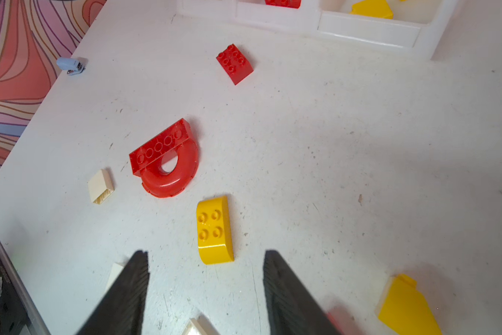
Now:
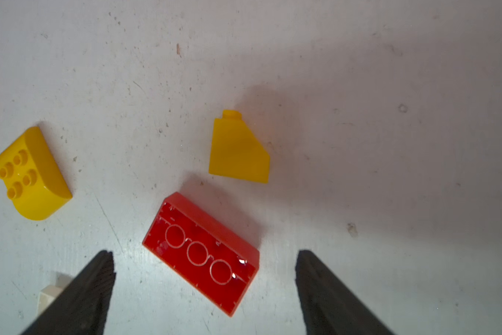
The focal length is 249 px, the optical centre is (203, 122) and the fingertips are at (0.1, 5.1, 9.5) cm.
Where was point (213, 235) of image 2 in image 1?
out of view
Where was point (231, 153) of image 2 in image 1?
[403, 314]
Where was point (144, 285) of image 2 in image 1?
out of view
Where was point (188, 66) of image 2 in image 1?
[366, 216]
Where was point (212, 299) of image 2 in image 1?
out of view
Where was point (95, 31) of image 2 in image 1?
[293, 154]
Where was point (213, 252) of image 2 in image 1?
out of view
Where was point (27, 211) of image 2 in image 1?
[204, 253]
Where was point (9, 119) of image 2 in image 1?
[207, 180]
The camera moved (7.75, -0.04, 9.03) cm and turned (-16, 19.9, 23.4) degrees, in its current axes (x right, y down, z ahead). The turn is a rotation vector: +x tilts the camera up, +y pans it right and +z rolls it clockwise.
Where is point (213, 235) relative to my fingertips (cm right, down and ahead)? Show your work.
Same point in image 1: out of view, so can't triangulate
Depth: about 14.7 cm
Right of the camera: about 0.6 cm
Down from the camera: about 6.2 cm
From the fingertips = (right, down, depth) - fingertips = (0.6, 6.2, 14.7) - (0.1, 5.1, 9.5) = (0.5, 1.1, 5.2) cm
Would closing now pinch that exact spot? no
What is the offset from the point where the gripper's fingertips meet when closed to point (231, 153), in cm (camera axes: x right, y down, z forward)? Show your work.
Same point in image 1: (403, 314)
Lens distortion: small
With the camera's turn undone = (403, 314) rotated by (16, -19.9, -23.4) degrees = (306, 147)
Shift in x = 306 - 231 = 75 px
Pixels from centre = 306 - 203 = 103 px
Depth = (focal length * move right - pixels from centre * move ahead) / shift = (249 * 7.75 - 103 * 9.03) / 75 = (1929.75 - 930.09) / 75 = 999.66 / 75 = 13.3 cm
Right of the camera: about 1.5 cm
Down from the camera: about 1.5 cm
From the fingertips = (right, down, depth) - fingertips = (1.5, 1.5, 13.3) - (0.1, 5.1, 9.5) = (1.4, -3.6, 3.8) cm
Would closing now pinch that exact spot? no
